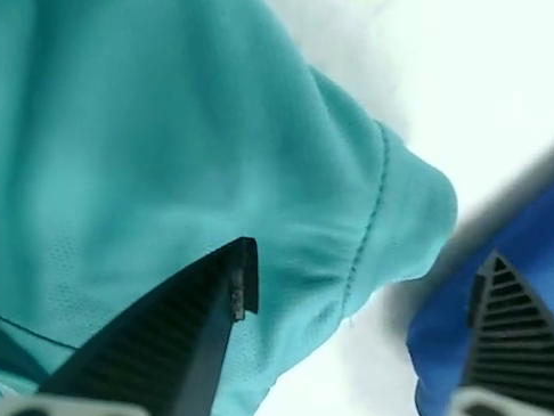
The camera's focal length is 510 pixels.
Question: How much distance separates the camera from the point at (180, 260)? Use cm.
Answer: 14.4 cm

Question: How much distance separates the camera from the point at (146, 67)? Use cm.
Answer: 12.6 cm

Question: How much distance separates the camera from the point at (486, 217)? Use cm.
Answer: 16.0 cm

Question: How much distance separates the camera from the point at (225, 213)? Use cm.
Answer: 13.6 cm

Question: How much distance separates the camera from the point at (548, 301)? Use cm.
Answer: 14.4 cm

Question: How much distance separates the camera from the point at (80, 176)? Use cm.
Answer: 13.5 cm

